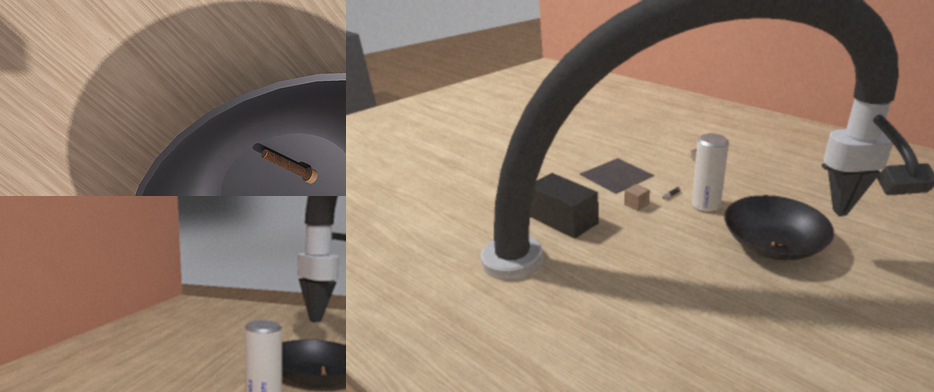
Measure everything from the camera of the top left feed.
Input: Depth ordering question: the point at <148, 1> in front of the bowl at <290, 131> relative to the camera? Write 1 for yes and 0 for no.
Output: 1
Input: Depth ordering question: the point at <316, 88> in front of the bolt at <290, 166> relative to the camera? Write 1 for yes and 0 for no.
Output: 1
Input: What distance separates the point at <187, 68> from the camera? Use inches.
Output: 7.7
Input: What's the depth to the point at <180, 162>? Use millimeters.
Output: 198
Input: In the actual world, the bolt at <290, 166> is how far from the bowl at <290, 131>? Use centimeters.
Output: 1.9
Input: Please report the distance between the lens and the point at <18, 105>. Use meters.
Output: 0.203
